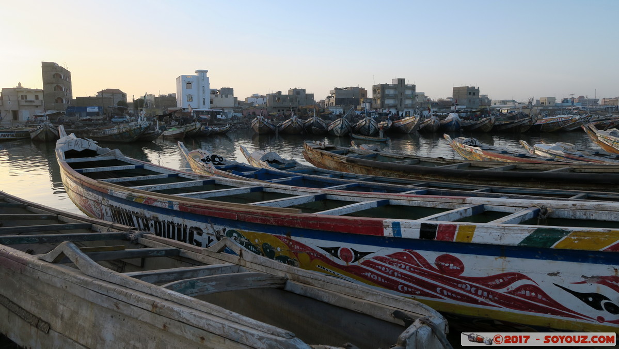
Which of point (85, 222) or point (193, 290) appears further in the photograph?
point (85, 222)

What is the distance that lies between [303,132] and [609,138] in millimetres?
30332

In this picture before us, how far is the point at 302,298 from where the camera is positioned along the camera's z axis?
337 cm

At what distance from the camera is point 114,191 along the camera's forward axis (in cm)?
661

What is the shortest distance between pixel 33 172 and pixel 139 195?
13.7 meters

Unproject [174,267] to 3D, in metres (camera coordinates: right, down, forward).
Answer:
(-1.34, 0.91, 4.25)

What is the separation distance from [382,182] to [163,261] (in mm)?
4914

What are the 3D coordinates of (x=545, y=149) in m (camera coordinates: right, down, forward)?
(7.79, -0.84, 14.22)

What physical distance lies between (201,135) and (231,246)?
3797 cm

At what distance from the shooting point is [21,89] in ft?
180

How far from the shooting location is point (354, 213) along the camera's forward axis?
206 inches

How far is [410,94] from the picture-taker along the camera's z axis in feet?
242

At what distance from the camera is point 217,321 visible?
2.47m

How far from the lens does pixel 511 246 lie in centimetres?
344

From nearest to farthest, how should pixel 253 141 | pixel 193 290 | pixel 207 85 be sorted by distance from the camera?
pixel 193 290, pixel 253 141, pixel 207 85

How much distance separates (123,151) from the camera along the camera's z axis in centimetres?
2678

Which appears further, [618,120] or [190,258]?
[618,120]

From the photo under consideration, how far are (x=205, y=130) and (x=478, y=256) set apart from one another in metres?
38.9

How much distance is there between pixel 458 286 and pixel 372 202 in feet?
5.51

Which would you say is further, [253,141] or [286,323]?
[253,141]

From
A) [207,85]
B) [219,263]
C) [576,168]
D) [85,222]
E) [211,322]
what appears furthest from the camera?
[207,85]

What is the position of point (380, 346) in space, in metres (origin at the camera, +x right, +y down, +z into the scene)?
(0.49, 1.18, 2.97)

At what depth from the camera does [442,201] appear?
4.96 m
